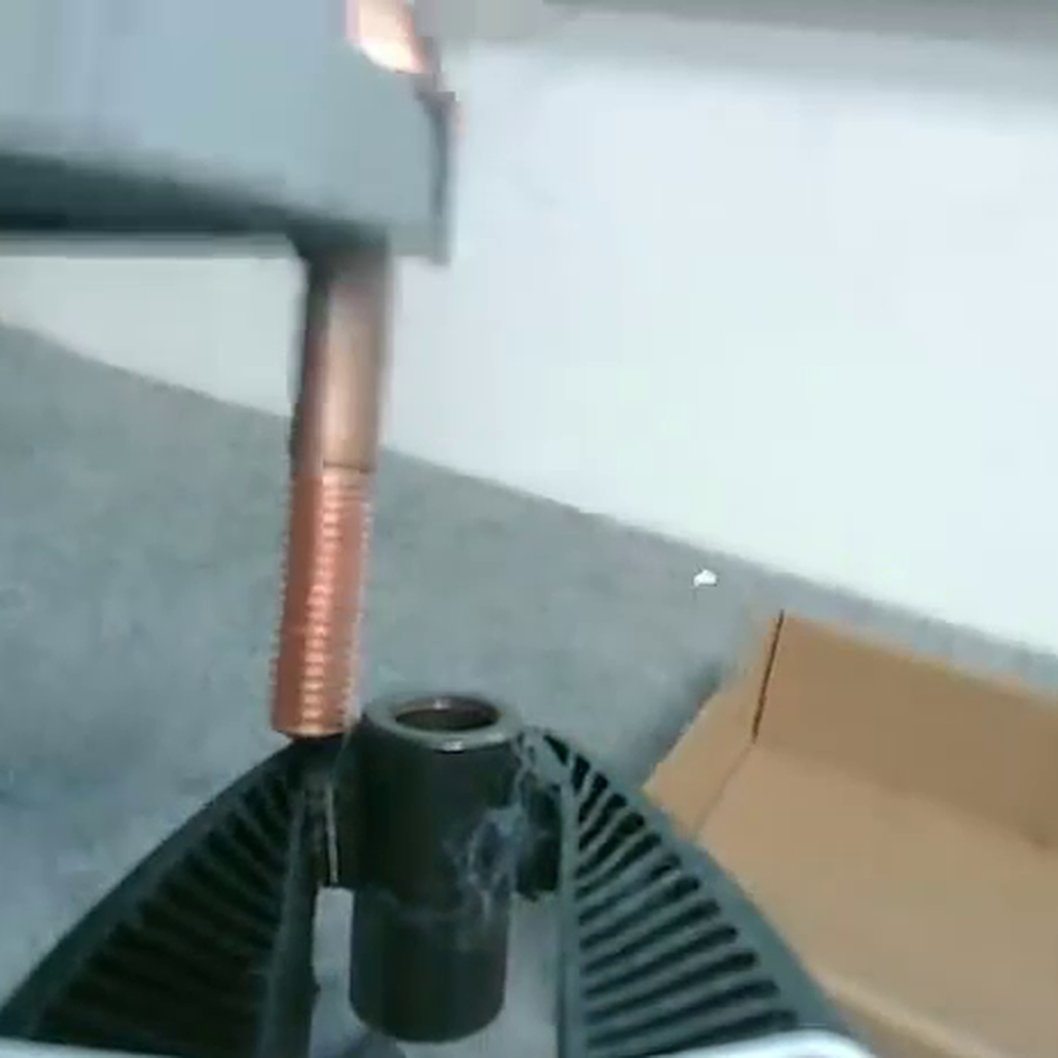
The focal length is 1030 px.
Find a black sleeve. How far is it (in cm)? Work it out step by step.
Pixel: (429, 880)
Opposite edges: (441, 695), (441, 1040)
Size in pixels = 1040 − 695 = 345 px
Actual size ≈ 3.8 cm
Distance from the camera = focal length × actual size ÷ size in pixels = 1030 × 3.8 ÷ 345 = 11.3 cm
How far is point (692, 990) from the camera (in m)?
0.08
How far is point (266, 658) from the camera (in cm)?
39.1
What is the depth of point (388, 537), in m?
0.49
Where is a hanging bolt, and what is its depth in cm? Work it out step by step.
Pixel: (326, 539)
Opposite edges: (308, 735), (352, 245)
Size in pixels = √((352 − 308)² + (735 − 245)²) = 492 px
Actual size ≈ 5.5 cm
Distance from the camera = focal length × actual size ÷ size in pixels = 1030 × 5.5 ÷ 492 = 11.5 cm
